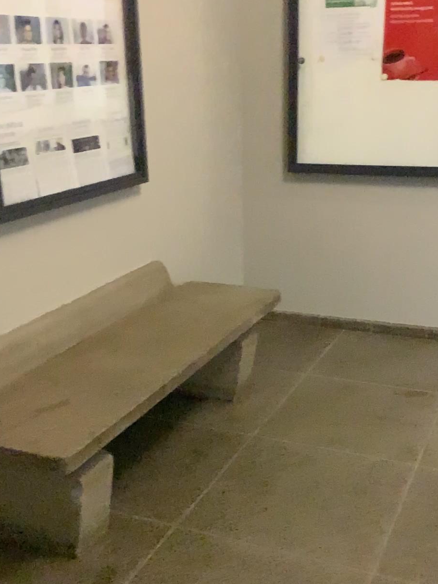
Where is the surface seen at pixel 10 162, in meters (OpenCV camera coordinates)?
(-0.70, -0.43, 2.63)

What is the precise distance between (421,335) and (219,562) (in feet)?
7.25

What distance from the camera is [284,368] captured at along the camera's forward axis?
3.80 meters

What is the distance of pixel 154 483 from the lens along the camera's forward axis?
2.79 meters

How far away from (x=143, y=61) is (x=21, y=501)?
190 centimetres

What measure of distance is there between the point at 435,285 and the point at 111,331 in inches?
73.8

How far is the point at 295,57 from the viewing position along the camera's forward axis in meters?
4.05

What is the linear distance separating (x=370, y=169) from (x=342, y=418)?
1.44 m

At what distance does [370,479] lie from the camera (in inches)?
109

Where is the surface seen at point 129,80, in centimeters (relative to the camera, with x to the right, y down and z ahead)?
(-37, -87, 321)

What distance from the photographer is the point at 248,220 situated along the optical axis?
14.4ft

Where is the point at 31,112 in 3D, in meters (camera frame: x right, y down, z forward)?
(-0.64, -0.61, 2.69)

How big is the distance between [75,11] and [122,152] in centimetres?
58

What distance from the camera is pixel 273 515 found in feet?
8.46

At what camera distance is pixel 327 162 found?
163 inches

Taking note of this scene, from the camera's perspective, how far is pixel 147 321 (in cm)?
320

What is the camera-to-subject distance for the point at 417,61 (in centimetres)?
379

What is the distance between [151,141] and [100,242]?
56 cm
